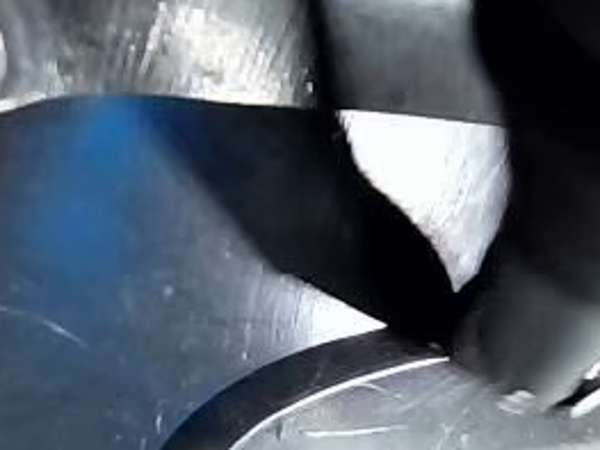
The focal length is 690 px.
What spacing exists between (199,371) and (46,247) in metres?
0.03

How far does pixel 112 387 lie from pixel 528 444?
8.2 centimetres

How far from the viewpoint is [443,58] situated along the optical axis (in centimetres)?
10.8

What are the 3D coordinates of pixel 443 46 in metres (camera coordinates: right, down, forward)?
(0.022, -0.027, 0.108)

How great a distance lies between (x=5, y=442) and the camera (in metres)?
0.08

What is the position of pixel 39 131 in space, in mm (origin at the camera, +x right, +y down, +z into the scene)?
(-31, -11, 85)

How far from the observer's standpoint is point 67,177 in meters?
0.09

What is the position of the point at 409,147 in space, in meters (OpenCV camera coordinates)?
(0.017, -0.012, 0.109)

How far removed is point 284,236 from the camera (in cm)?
10.1

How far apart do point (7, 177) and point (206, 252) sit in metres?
0.03

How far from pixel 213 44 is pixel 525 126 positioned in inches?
1.65

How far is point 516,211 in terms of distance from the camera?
9.8 cm

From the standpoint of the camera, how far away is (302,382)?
103 millimetres

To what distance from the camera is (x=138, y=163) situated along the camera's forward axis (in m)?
0.09

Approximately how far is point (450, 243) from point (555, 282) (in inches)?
0.83

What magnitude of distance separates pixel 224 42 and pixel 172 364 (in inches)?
1.71

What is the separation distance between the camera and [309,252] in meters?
0.10

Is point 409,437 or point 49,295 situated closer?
point 49,295

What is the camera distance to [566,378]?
0.376 ft
